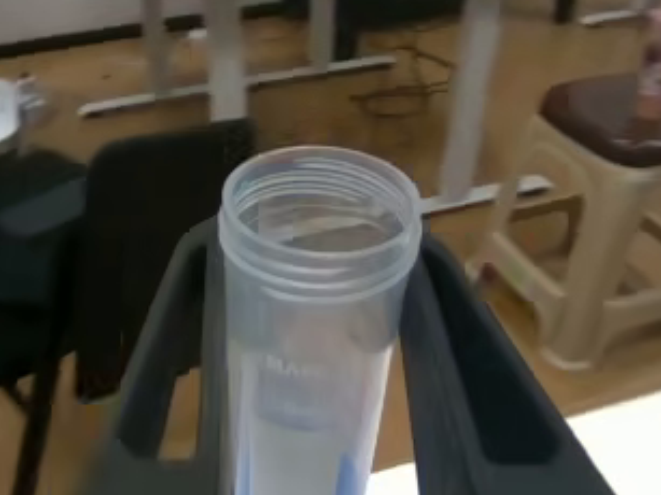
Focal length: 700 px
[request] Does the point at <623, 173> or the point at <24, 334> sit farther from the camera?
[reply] The point at <623, 173> is deeper.
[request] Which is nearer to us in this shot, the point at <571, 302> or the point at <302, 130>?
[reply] The point at <571, 302>, I think.
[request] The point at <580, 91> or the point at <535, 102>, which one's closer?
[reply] The closer one is the point at <580, 91>.
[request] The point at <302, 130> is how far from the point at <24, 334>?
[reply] roughly 1.56 m
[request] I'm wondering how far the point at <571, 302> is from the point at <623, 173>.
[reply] It comes to 0.26 m.
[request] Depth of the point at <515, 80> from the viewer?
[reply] The depth is 2.58 m.
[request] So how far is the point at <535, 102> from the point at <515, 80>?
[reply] The distance is about 0.17 m.
